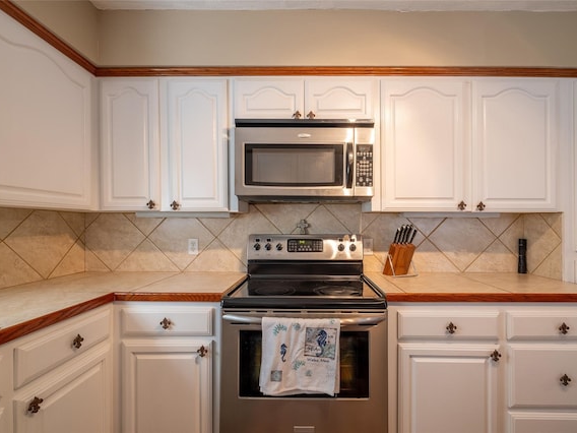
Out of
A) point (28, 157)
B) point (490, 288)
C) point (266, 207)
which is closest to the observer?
point (28, 157)

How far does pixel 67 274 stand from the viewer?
75.6 inches

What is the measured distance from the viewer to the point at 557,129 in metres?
1.79

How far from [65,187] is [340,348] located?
1606mm

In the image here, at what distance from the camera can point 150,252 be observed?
2.09 m

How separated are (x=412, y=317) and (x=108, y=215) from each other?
2.00 m

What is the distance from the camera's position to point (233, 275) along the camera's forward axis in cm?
195

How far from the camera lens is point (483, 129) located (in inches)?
70.6

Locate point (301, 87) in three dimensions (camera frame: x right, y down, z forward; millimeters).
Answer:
(72, -753, 1794)

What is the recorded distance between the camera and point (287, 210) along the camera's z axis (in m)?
2.08

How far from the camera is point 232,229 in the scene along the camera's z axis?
2095 millimetres

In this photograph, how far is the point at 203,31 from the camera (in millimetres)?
1785

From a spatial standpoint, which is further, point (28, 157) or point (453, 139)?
point (453, 139)

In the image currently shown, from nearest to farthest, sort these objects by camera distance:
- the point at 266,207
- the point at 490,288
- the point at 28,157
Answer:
the point at 28,157 → the point at 490,288 → the point at 266,207

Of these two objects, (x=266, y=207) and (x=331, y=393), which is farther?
(x=266, y=207)

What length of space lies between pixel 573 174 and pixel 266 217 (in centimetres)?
183

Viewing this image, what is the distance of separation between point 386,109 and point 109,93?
1639 millimetres

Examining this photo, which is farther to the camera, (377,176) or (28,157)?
(377,176)

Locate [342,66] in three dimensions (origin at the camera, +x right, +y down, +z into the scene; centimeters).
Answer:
(31, -87, 179)

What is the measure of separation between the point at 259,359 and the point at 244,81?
4.98ft

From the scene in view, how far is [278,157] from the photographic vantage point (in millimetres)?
1728

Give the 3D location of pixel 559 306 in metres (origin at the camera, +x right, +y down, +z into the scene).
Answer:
(1.29, 0.43, 1.48)

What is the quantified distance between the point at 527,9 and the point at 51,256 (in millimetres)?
3141
